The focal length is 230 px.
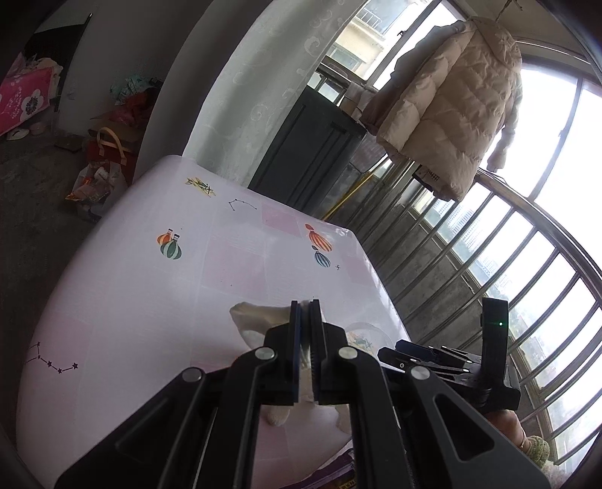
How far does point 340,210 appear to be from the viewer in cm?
167.3

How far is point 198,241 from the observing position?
30.2cm

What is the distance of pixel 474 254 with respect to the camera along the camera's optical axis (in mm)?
801

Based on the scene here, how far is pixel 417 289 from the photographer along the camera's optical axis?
108.3 cm

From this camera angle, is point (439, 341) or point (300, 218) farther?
point (439, 341)

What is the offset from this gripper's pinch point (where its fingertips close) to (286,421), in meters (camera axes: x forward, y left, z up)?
(0.052, 0.014, -0.129)

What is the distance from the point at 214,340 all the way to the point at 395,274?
117.6 cm

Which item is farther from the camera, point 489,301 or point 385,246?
point 385,246

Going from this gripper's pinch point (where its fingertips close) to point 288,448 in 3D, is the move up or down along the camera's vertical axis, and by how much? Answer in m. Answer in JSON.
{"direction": "down", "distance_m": 0.147}

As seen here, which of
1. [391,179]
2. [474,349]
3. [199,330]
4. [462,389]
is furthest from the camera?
[391,179]

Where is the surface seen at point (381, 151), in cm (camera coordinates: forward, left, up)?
(120.9, -47.6, 60.7)

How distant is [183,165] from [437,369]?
551 millimetres

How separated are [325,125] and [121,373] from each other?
909 millimetres

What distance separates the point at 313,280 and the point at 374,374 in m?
0.329

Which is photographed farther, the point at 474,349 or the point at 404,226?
the point at 404,226

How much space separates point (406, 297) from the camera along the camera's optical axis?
1.123 meters

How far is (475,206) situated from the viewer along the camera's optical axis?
2.873 ft

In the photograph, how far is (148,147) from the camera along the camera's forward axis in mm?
669

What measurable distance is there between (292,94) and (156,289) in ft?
2.403

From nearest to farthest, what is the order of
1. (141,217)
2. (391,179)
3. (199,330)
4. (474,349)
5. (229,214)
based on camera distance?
(199,330)
(141,217)
(229,214)
(474,349)
(391,179)

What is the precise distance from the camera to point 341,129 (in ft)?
2.605

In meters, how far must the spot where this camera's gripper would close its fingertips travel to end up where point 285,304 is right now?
0.186

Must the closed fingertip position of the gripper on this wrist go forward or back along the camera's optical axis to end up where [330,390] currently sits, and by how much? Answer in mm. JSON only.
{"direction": "back", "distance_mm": 66}

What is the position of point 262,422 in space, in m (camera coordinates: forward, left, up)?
(0.171, 0.035, -0.156)

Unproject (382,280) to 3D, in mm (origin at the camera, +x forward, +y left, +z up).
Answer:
(1310, -482, -160)

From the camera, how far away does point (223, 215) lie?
0.383 meters

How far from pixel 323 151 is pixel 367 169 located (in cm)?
53.5
